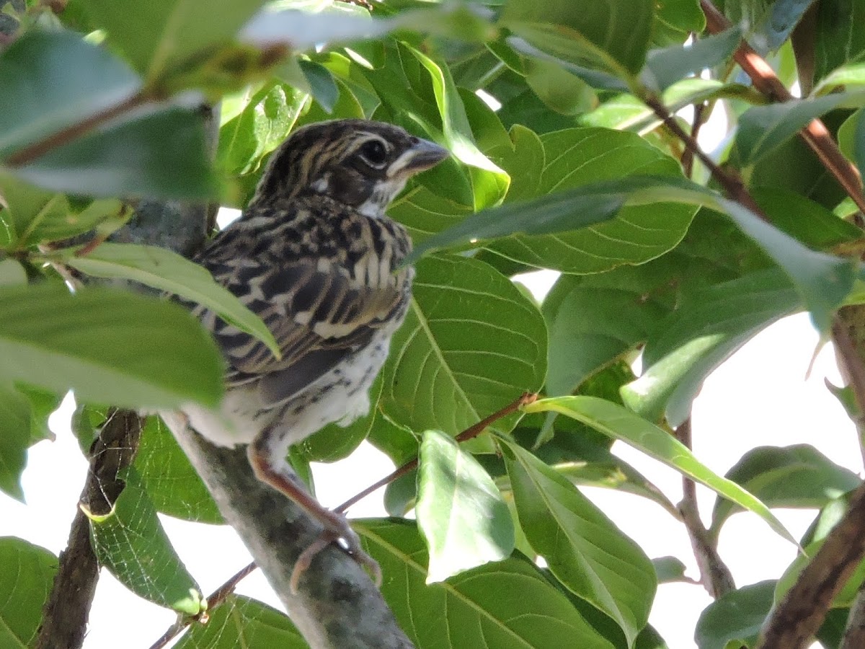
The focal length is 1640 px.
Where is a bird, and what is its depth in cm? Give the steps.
Pixel: (313, 299)
Edges: (293, 587), (347, 120)
Size in the image = sqrt((347 - 293)^2 + (587 - 120)^2) = 470 px
True size ≈ 8.4 cm
Depth = focal length * true size / size in the image = 1640 * 8.4 / 470 = 29.3 cm
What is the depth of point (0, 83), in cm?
13.6
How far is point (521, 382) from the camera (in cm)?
26.3
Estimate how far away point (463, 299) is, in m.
0.270
